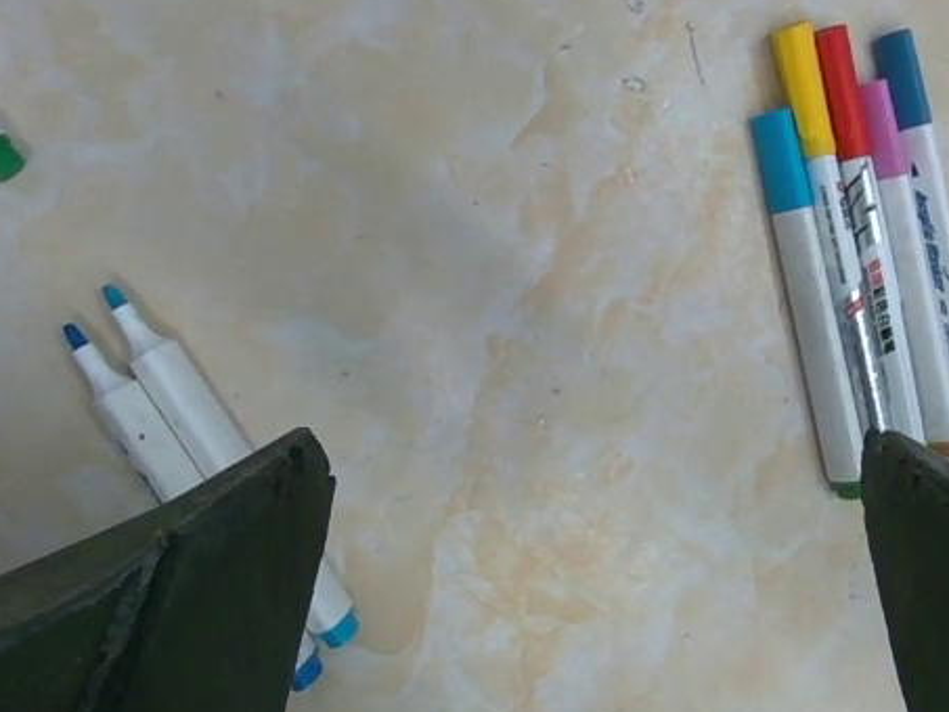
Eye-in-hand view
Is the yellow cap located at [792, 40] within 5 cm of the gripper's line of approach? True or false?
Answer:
false
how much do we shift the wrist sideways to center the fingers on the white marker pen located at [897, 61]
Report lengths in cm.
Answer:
9.4 cm to the right
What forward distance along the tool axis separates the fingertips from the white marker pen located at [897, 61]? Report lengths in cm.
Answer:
16.7 cm
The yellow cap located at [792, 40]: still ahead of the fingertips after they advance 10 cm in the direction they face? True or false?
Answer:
true
